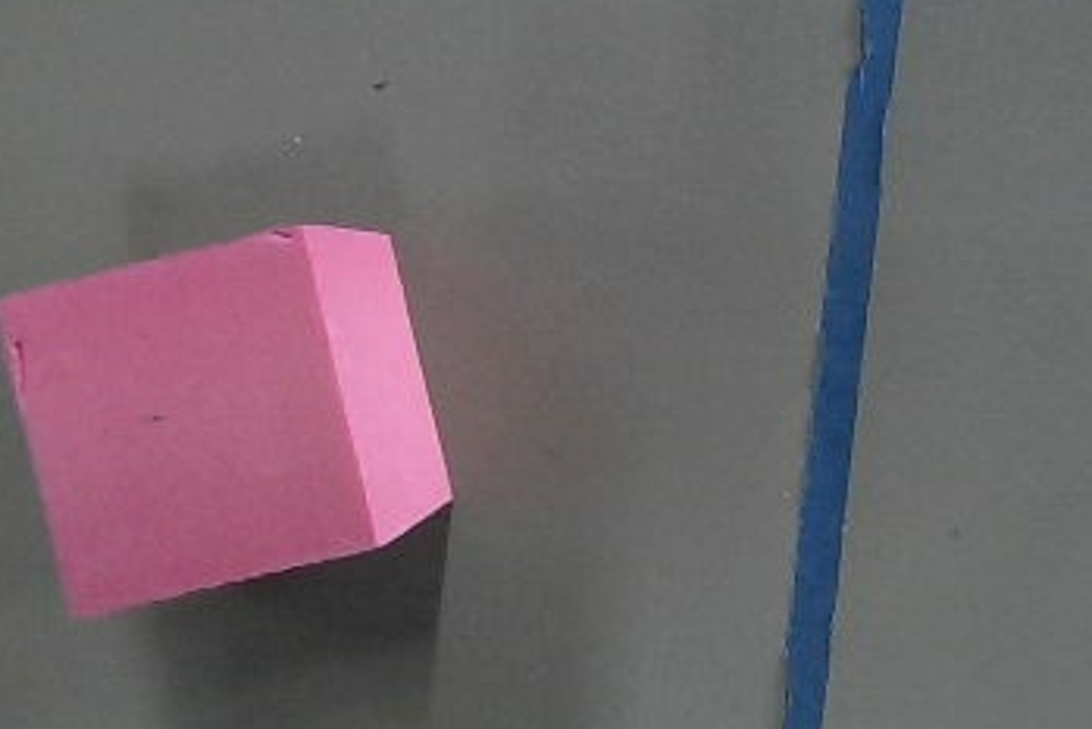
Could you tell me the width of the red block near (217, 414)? 79 millimetres
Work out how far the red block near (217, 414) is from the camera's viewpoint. 267 millimetres
